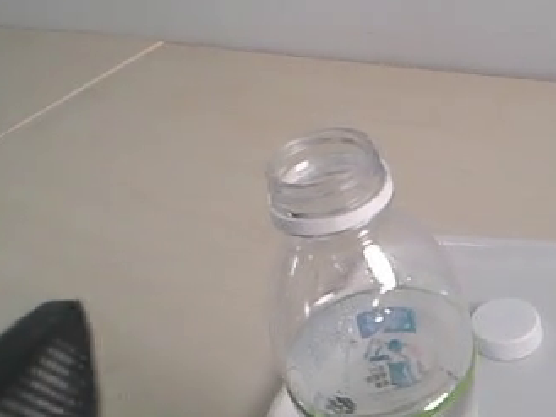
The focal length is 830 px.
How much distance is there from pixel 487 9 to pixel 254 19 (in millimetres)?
277

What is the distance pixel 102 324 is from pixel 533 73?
42.3 centimetres

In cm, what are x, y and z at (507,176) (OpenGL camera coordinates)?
(16.9, 2.3, -60.6)

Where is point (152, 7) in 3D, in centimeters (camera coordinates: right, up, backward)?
(-14.8, 23.7, -97.6)

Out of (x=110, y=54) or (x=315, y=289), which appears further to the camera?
(x=110, y=54)

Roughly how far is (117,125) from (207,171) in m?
0.171

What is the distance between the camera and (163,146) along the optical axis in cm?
79.2

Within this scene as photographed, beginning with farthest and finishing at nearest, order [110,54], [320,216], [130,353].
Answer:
[110,54], [130,353], [320,216]

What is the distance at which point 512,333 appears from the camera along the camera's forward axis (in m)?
0.103

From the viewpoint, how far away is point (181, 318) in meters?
0.111

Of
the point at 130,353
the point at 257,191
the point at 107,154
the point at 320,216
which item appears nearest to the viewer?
the point at 320,216

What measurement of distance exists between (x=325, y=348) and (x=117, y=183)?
1.688ft

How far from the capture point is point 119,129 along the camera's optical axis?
2.784 ft

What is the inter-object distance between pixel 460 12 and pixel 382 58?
0.355ft

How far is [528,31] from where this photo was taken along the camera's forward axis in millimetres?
704

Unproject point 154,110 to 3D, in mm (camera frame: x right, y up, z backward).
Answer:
(-127, 102, -865)

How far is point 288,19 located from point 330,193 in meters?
0.645

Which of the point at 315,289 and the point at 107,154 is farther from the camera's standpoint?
the point at 107,154

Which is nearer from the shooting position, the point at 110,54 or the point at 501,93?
the point at 501,93

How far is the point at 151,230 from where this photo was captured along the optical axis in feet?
2.215

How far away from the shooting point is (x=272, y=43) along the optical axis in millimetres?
897

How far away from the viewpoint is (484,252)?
544mm

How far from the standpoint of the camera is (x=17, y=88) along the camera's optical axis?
1.012 m
